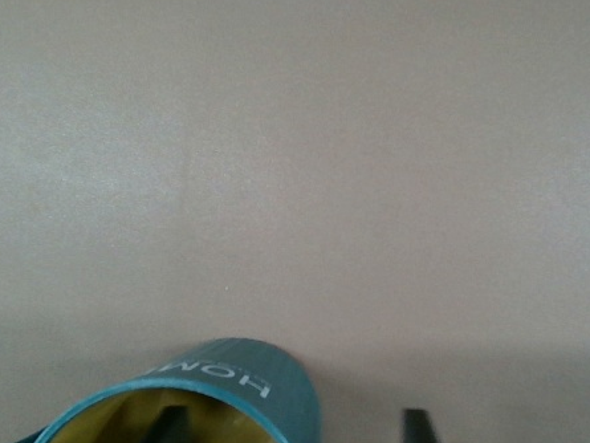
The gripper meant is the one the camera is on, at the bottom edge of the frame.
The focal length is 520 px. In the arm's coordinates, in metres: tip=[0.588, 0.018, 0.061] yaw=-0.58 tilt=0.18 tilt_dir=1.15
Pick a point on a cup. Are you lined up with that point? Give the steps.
Cup: pixel (261, 395)
Going straight down, the gripper lands at: (299, 431)
Error right in the image ≈ -0.012 m
Error up in the image ≈ 0.013 m
Image right, in the arm's axes = (cos(yaw), sin(yaw)) = (cos(-0.58), sin(-0.58)) = (0.836, -0.548)
Image up, in the arm's axes = (-sin(yaw), cos(yaw)) = (0.548, 0.836)
Move = error right × image right + error up × image up = -0.012 × (0.836, -0.548) + 0.013 × (0.548, 0.836) = (-0.003, 0.017) m
Goal = tip + move = (0.588, 0.018) + (-0.003, 0.017) = (0.585, 0.035) m
Length of the move = √((-0.003)² + 0.017²) = 0.017 m
Lined up (within 0.02 m)? 0.017 < 0.02, so yes
